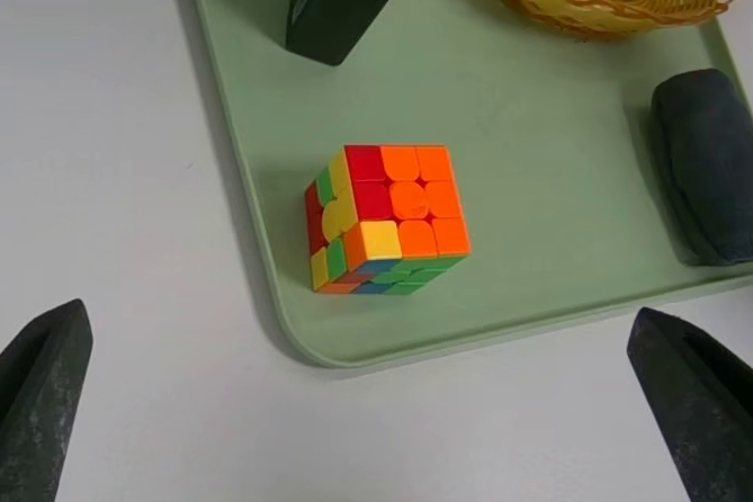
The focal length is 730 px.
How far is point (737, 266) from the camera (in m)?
0.473
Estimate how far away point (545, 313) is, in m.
0.411
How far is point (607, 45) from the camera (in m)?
0.479
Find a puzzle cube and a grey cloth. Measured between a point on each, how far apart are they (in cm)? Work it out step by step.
Puzzle cube: at (381, 199), depth ≈ 32.3 cm
Grey cloth: at (716, 175), depth ≈ 43.1 cm
Offset in the image plane ≈ 21.6 cm
Depth offset = 43.1 − 32.3 = 10.8 cm
Distance = √(offset in the image plane² + depth offset²) = √(21.6² + 10.8²) = 24.1 cm
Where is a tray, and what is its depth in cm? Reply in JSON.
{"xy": [462, 79], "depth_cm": 42.9}
